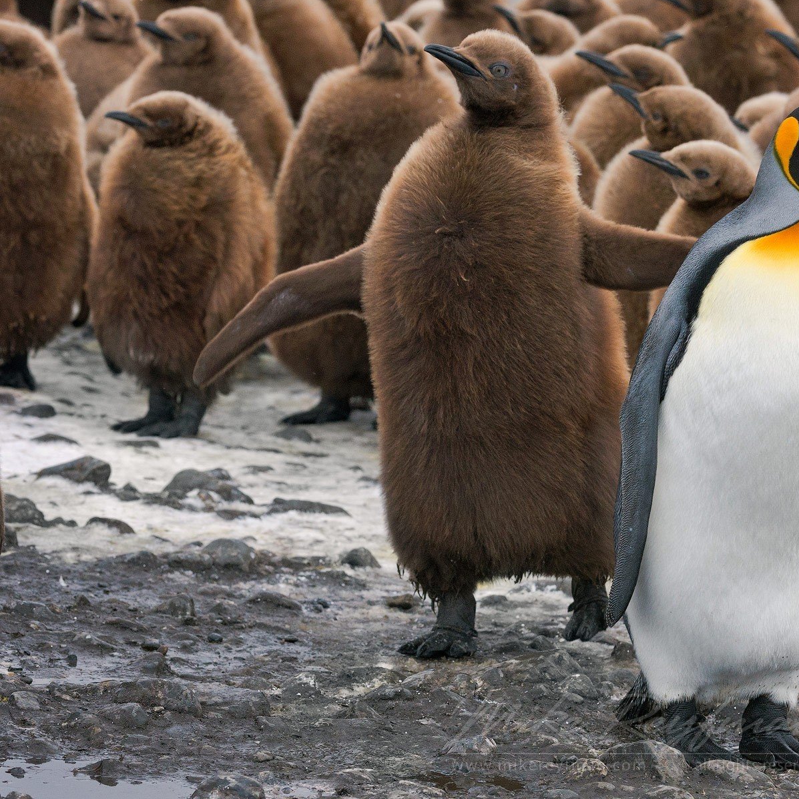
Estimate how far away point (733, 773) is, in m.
5.88
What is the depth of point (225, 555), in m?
8.32
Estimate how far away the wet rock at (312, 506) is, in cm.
960.2
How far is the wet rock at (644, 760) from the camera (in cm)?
589.8
